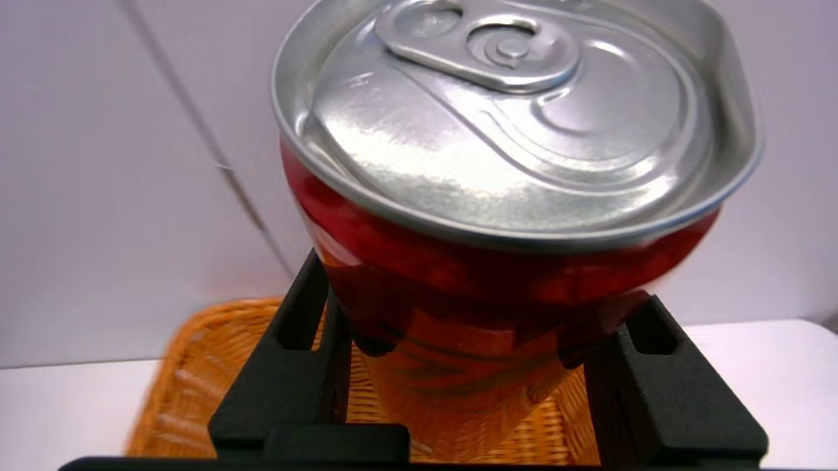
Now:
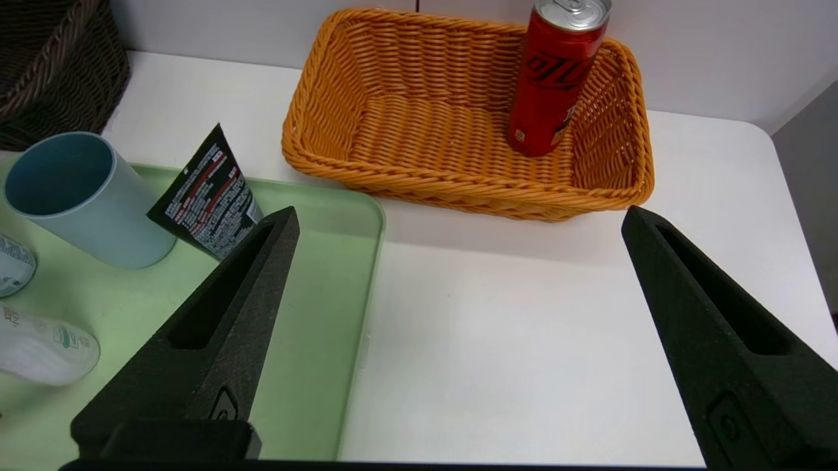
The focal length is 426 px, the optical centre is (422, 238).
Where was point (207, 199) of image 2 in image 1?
out of view
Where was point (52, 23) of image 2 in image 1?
out of view
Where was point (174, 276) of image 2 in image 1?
out of view
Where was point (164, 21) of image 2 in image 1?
out of view
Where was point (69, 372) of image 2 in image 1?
out of view
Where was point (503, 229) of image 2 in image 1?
out of view
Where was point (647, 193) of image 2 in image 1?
out of view
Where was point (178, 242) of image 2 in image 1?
out of view
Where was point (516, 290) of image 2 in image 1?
out of view
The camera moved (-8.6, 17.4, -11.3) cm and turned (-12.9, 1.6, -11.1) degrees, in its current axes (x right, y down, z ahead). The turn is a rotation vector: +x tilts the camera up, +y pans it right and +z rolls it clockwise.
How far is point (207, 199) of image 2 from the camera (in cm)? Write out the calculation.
In image 1: out of view, so can't triangulate
Estimated depth ≈ 29.0 cm
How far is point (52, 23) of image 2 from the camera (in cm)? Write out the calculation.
In image 1: out of view, so can't triangulate
Estimated depth ≈ 45.1 cm
